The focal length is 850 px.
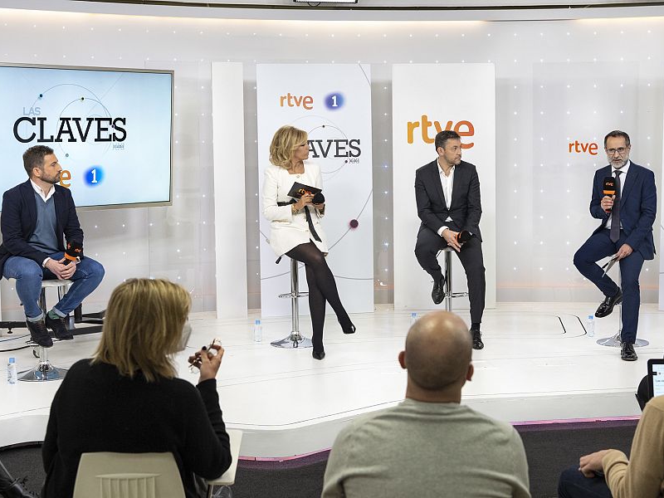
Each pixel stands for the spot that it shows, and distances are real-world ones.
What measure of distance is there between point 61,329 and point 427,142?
3293 millimetres

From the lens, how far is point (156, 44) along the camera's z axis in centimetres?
708

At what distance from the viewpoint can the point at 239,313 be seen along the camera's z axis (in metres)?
6.94

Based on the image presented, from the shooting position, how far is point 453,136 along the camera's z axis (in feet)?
19.6

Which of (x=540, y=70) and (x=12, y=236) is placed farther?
(x=540, y=70)

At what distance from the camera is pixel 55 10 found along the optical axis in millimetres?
6525

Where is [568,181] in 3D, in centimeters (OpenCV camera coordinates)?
(206, -59, 739)

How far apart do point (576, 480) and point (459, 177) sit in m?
3.58

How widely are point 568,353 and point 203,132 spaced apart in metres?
3.44

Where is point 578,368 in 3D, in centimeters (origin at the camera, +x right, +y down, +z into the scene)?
(149, 73, 515)

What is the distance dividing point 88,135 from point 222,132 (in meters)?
1.09

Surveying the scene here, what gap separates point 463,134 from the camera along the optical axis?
6.92 meters

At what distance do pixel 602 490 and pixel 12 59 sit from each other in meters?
5.77

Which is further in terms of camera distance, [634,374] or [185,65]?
[185,65]

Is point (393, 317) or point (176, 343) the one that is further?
point (393, 317)

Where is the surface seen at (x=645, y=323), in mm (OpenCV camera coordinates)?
(2389, 566, 6460)

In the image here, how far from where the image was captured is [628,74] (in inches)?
285

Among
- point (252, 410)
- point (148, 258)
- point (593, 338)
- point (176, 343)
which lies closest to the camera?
point (176, 343)

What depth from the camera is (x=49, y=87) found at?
19.6ft

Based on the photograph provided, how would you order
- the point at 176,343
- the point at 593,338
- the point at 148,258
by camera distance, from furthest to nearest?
the point at 148,258
the point at 593,338
the point at 176,343

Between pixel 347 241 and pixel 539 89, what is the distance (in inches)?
86.0

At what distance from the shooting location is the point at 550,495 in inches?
144

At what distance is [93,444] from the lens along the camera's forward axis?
7.45 feet
